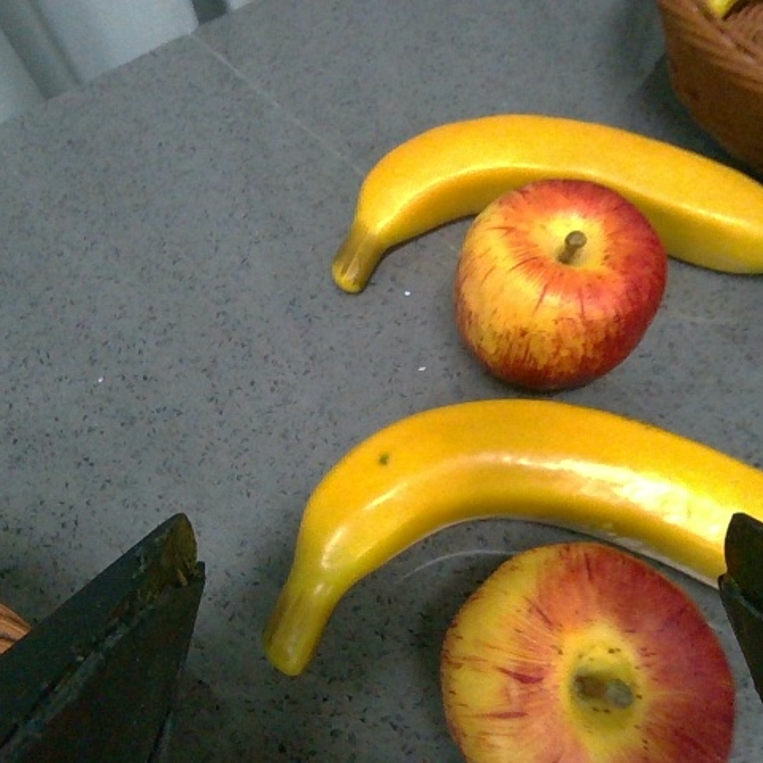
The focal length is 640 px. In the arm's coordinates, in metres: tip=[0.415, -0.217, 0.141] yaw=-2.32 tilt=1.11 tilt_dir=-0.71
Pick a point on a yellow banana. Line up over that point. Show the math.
Yellow banana: pixel (604, 476)
Spot straight below the gripper: (445, 626)
Gap right in the image ≈ 0.050 m
Gap up in the image ≈ 0.046 m
Image right, in the arm's axes = (cos(yaw), sin(yaw)) = (cos(-2.32), sin(-2.32)) = (-0.681, -0.732)
Image up, in the arm's axes = (-sin(yaw), cos(yaw)) = (0.732, -0.681)
Move = gap right * image right + gap up * image up = 0.050 * (-0.681, -0.732) + 0.046 * (0.732, -0.681) = (0.000, -0.068) m
Goal = tip + move = (0.415, -0.217) + (0.000, -0.068) = (0.415, -0.285) m
Distance to move = sqrt(0.000^2 + (-0.068)^2) = 0.068 m
Already lined up (within 0.02 m)? 0.068 >= 0.02, so no
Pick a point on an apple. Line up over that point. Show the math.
Apple: pixel (561, 263)
Spot straight below the gripper: (445, 626)
Gap right in the image ≈ 0.042 m
Gap up in the image ≈ 0.111 m
Image right, in the arm's axes = (cos(yaw), sin(yaw)) = (cos(-2.32), sin(-2.32)) = (-0.681, -0.732)
Image up, in the arm's axes = (-sin(yaw), cos(yaw)) = (0.732, -0.681)
Move = gap right * image right + gap up * image up = 0.042 * (-0.681, -0.732) + 0.111 * (0.732, -0.681) = (0.053, -0.106) m
Goal = tip + move = (0.415, -0.217) + (0.053, -0.106) = (0.468, -0.323) m
Distance to move = sqrt(0.053^2 + (-0.106)^2) = 0.119 m
Already lined up (within 0.02 m)? 0.119 >= 0.02, so no
